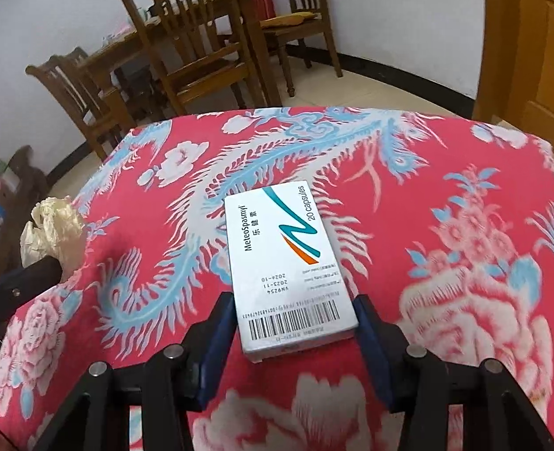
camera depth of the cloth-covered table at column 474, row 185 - 16.6 cm
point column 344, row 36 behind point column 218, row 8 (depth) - 64.5 cm
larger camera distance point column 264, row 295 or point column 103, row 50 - Point column 103, row 50
